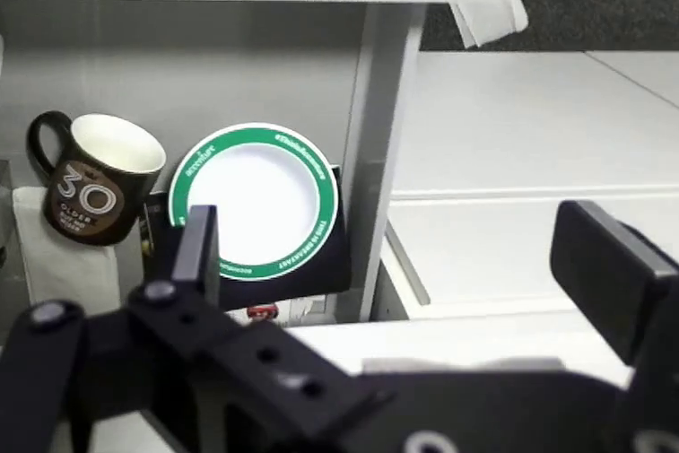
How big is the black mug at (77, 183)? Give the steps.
Physical span ≈ 11.9 cm
Edge pixels: (55, 228), (112, 116)
Span in pixels = √((112 − 55)² + (228 − 116)²) = 126 px
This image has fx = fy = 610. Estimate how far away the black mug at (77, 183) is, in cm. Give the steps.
Depth = focal length × physical span ÷ span in pixels = 610 × 11.9 ÷ 126 = 57.6 cm
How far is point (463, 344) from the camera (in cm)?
53.3
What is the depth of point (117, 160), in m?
0.608
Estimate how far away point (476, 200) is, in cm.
75.5
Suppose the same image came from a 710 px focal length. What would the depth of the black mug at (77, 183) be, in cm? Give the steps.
Depth = focal length × physical span ÷ span in pixels = 710 × 11.9 ÷ 126 = 67.1 cm
